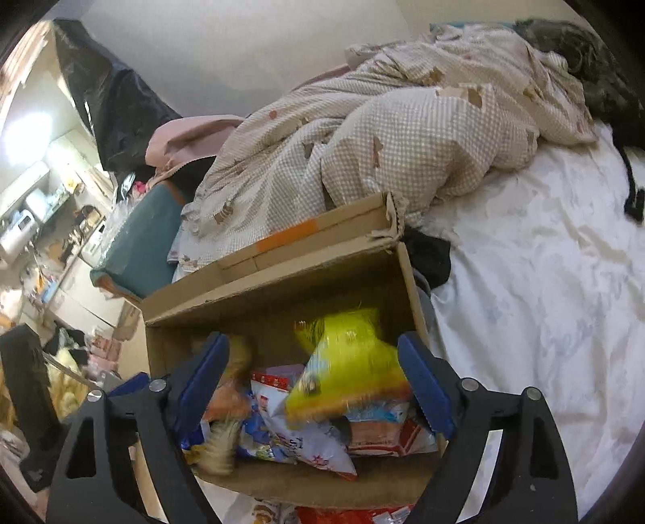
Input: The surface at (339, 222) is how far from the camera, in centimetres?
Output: 32.6
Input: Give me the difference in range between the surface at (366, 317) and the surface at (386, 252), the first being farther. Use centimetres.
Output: 3.1
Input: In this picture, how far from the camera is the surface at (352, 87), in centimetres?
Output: 43.8
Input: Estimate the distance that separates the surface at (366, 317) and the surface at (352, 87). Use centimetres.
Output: 50.9
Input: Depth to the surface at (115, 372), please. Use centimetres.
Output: 150.4
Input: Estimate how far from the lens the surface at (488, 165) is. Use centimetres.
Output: 24.9
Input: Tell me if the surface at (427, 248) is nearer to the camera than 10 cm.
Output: no
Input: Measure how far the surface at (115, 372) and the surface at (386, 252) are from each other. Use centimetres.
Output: 239.6
